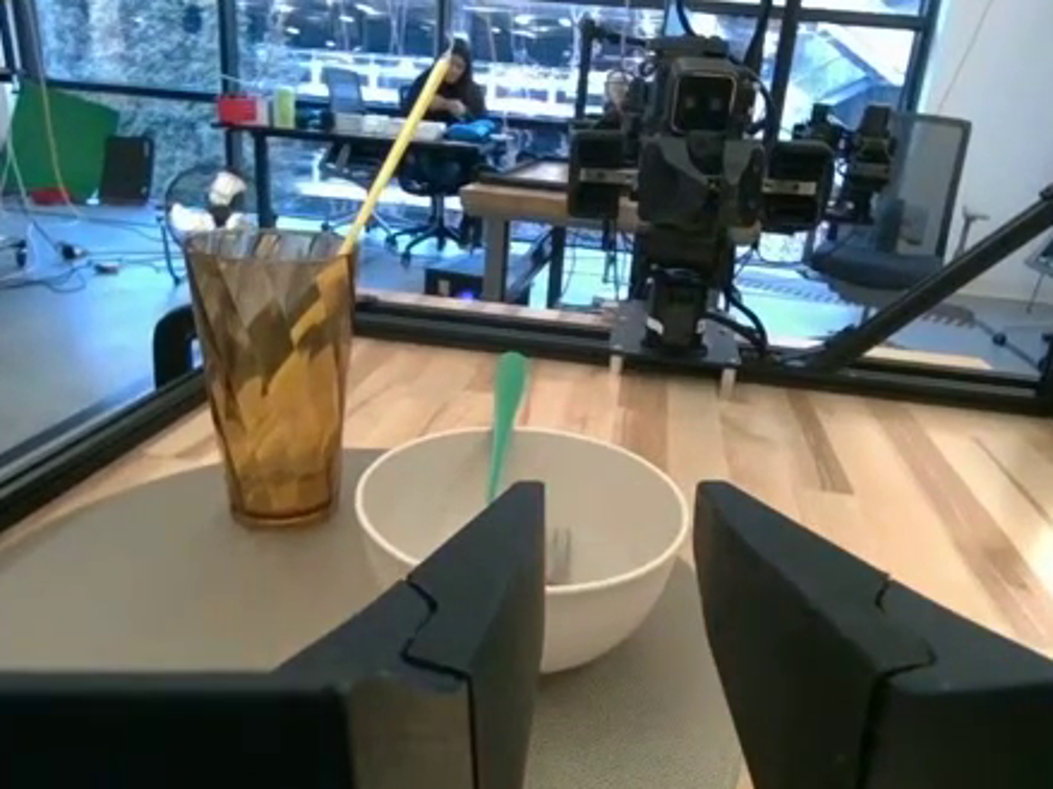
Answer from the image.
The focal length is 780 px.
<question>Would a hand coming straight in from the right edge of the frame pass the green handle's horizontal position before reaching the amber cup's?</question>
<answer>Yes</answer>
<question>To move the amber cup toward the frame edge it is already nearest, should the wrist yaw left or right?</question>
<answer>Right</answer>
